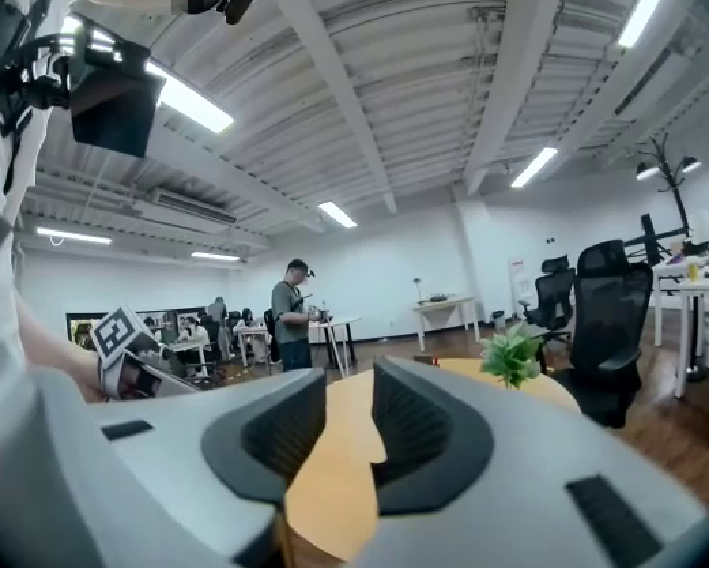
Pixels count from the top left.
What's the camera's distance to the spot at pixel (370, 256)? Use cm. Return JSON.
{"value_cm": 449}
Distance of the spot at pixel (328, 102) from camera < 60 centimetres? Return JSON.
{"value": false}
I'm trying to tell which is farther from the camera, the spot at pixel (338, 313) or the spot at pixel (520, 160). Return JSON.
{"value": "spot at pixel (338, 313)"}
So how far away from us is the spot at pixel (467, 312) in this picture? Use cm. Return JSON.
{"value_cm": 390}
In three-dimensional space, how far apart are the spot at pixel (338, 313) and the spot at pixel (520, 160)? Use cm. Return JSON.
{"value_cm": 492}
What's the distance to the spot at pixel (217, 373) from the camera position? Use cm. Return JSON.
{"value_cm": 342}
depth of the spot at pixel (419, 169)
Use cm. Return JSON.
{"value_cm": 315}
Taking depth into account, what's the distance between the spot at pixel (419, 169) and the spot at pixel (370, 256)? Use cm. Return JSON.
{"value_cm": 207}
